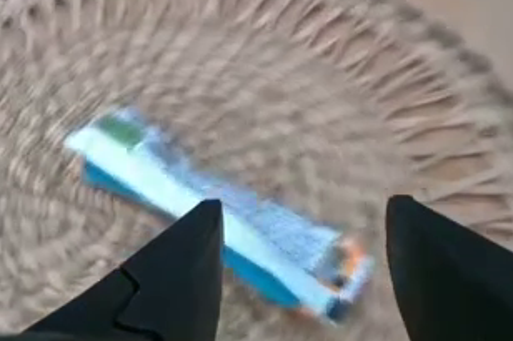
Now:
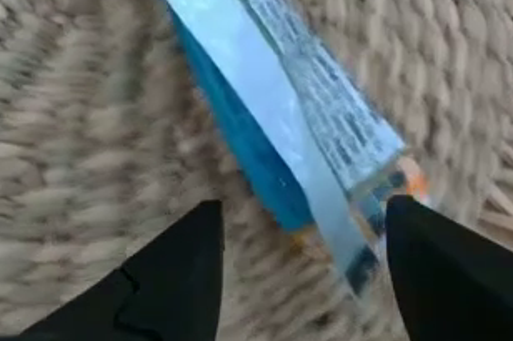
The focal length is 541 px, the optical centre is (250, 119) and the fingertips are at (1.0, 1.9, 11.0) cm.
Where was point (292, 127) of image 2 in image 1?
[261, 250]
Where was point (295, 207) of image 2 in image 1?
[286, 293]
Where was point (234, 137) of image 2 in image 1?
[239, 270]
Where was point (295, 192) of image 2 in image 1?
[278, 283]
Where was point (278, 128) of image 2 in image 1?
[254, 254]
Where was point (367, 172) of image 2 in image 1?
[319, 256]
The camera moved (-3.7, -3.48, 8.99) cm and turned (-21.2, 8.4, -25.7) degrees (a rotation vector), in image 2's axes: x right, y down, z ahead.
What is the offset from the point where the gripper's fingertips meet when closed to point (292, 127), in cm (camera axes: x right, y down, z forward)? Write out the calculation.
Match in image 1: (261, 250)
Lens distortion: small
With the camera's turn undone = (261, 250) rotated by (21.2, -8.4, 25.7) degrees = (170, 28)
Parallax in x = 170 - 292 = -122 px
Pixels from centre = 170 - 250 = -80 px
Depth = (focal length * move right - pixels from centre * move ahead) / parallax = (541 * (-3.7) - (-80) * 8.99) / (-122) = (-2001.7 - (-719.2)) / (-122) = -1282.5 / (-122) = 10.5 cm
Right of the camera = (x - centre x) * depth / focal length = (292 - 250) * 10.5 / 541 = 0.8 cm
Down from the camera = (y - centre y) * depth / focal length = (127 - 119) * 10.5 / 541 = 0.2 cm
Offset = (right, down, depth) - fingertips = (0.8, 0.2, 10.5) - (1.0, 1.9, 11.0) = (-0.2, -1.7, -0.5) cm
Between the fingers? no
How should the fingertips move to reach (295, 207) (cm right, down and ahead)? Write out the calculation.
Match in image 1: (286, 293)
Lens distortion: small
With the camera's turn undone = (286, 293) rotated by (21.2, -8.4, 25.7) degrees = (176, 75)
Parallax in y = 75 - 207 = -132 px
Pixels from centre = 75 - 119 = -44 px
Depth = (focal length * move down - pixels from centre * move ahead) / parallax = (541 * (-3.48) - (-44) * 8.99) / (-132) = (-1882.68 - (-395.56)) / (-132) = -1487.12 / (-132) = 11.3 cm
Right of the camera = (x - centre x) * depth / focal length = (295 - 250) * 11.3 / 541 = 0.9 cm
Down from the camera = (y - centre y) * depth / focal length = (207 - 119) * 11.3 / 541 = 1.8 cm
Offset = (right, down, depth) - fingertips = (0.9, 1.8, 11.3) - (1.0, 1.9, 11.0) = (-0.1, -0.1, 0.3) cm
Between the fingers? yes
